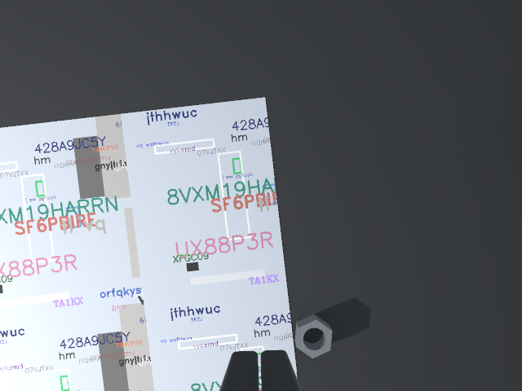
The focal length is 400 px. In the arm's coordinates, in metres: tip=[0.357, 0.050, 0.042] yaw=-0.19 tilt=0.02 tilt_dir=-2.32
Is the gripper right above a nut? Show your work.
Nut: pixel (318, 345)
Spot straight below the gripper: (259, 276)
Error right in the image ≈ 0.033 m
Error up in the image ≈ -0.039 m
Image right, in the arm's axes = (cos(yaw), sin(yaw)) = (cos(-0.19), sin(-0.19)) = (0.982, -0.189)
Image up, in the arm's axes = (-sin(yaw), cos(yaw)) = (0.189, 0.982)
Move = error right · image right + error up · image up = 0.033 · (0.982, -0.189) + (-0.039) · (0.189, 0.982) = (0.025, -0.045) m
Target = tip + move = (0.357, 0.050) + (0.025, -0.045) = (0.382, 0.005) m
Length of the move = √(0.025² + (-0.045)²) = 0.051 m
Lined up (within 0.02 m)? 0.051 ≥ 0.02, so no
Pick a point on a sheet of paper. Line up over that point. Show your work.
Sheet of paper: pixel (139, 250)
Spot straight below the gripper: (259, 276)
Error right in the image ≈ -0.069 m
Error up in the image ≈ 0.017 m
Image right, in the arm's axes = (cos(yaw), sin(yaw)) = (cos(-0.19), sin(-0.19)) = (0.982, -0.189)
Image up, in the arm's axes = (-sin(yaw), cos(yaw)) = (0.189, 0.982)
Move = error right · image right + error up · image up = -0.069 · (0.982, -0.189) + 0.017 · (0.189, 0.982) = (-0.065, 0.030) m
Target = tip + move = (0.357, 0.050) + (-0.065, 0.030) = (0.292, 0.080) m
Length of the move = √((-0.065)² + 0.030²) = 0.072 m
Lined up to begin with (within 0.02 m)? 0.072 ≥ 0.02, so no
